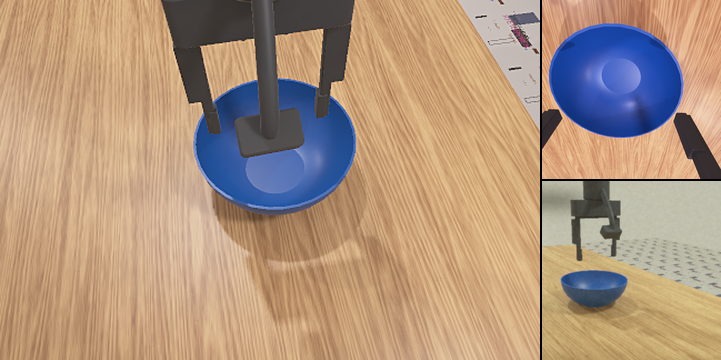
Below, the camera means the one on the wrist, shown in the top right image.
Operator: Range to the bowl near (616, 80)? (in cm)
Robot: Maybe 23.9 centimeters.
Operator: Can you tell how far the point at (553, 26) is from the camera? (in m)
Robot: 0.192 meters, roughly.
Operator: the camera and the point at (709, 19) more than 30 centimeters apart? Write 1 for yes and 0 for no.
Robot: 0
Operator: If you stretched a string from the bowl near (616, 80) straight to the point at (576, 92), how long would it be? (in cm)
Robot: Straight line: 8.0 centimeters.
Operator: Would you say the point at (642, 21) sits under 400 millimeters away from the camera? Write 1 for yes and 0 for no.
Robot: 1
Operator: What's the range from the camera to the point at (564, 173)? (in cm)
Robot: 48.0 centimeters, roughly.
